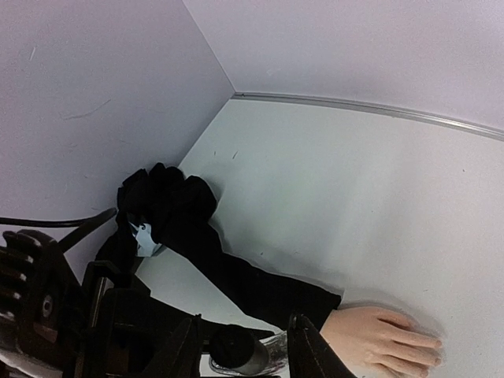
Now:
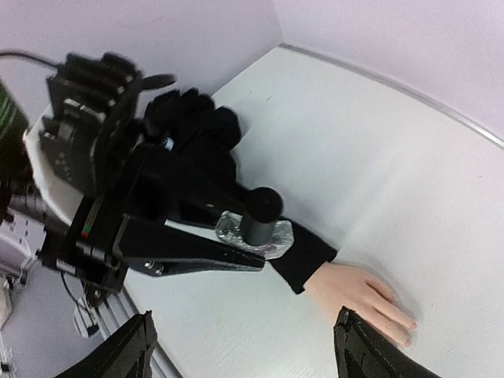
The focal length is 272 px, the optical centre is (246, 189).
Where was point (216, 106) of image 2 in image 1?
[185, 176]
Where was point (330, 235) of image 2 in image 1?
[329, 281]
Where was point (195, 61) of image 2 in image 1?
[154, 136]
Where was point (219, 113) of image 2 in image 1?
[189, 185]
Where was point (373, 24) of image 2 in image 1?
[317, 52]
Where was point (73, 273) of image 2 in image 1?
moved
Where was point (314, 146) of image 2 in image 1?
[290, 193]
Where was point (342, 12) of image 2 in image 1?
[284, 48]
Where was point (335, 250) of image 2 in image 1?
[339, 295]
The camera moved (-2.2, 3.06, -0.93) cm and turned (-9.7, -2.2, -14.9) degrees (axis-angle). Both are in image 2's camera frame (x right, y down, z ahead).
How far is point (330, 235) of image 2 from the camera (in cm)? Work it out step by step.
Match in image 1: (329, 281)
Lens distortion: too large to triangulate
Depth ≈ 41.5 cm
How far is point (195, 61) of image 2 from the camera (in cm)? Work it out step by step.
Match in image 1: (154, 136)
Lens distortion: too large to triangulate
Depth ≈ 63.3 cm
